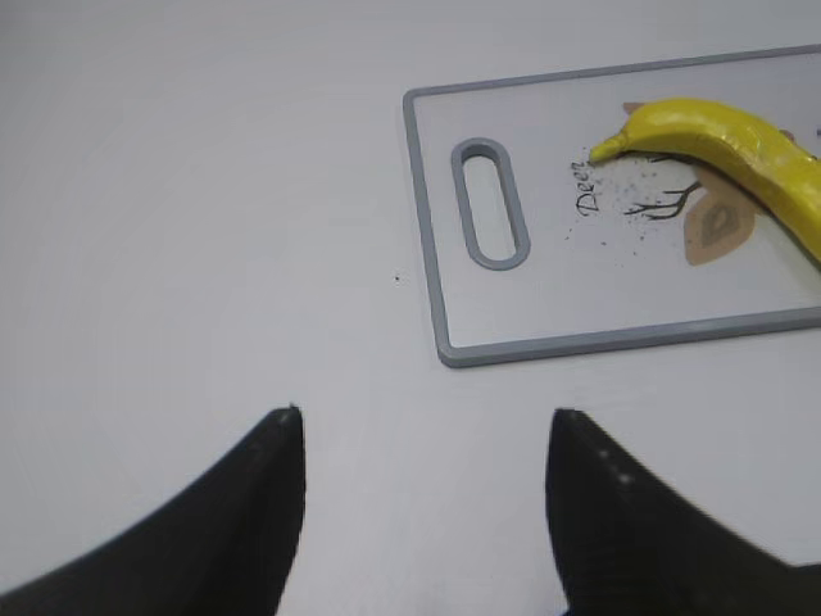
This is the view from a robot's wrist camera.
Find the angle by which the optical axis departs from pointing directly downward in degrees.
30 deg.
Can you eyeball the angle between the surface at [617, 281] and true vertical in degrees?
90 deg.
